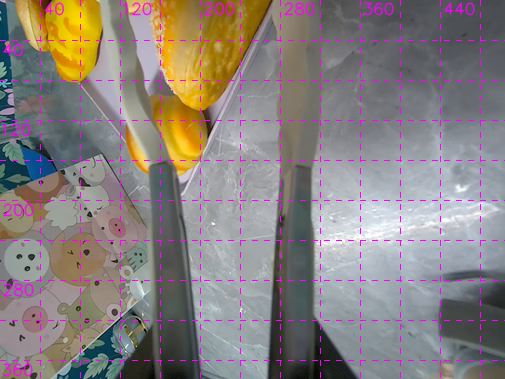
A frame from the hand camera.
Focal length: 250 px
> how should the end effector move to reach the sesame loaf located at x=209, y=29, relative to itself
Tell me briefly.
11 millimetres left, 92 millimetres up and 78 millimetres forward, relative to the hand.
